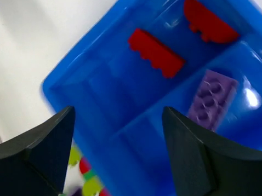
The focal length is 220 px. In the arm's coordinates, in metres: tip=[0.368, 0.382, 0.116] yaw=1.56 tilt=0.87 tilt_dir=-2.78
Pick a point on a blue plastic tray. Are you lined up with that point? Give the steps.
Blue plastic tray: at (102, 33)
Where the gripper would land if lowered vertically: (159, 90)
Error right in the image ≈ -0.035 m
Error up in the image ≈ 0.061 m
Image right, in the arm's axes = (cos(yaw), sin(yaw)) = (cos(1.56), sin(1.56)) = (0.011, 1.000)
Image up, in the arm's axes = (-sin(yaw), cos(yaw)) = (-1.000, 0.011)
Move = error right × image right + error up × image up = -0.035 × (0.011, 1.000) + 0.061 × (-1.000, 0.011) = (-0.061, -0.034) m
New position = tip + move = (0.368, 0.382) + (-0.061, -0.034) = (0.307, 0.348) m
Length of the move = √((-0.061)² + (-0.034)²) = 0.070 m
Lined up (within 0.02 m)? 0.070 ≥ 0.02, so no
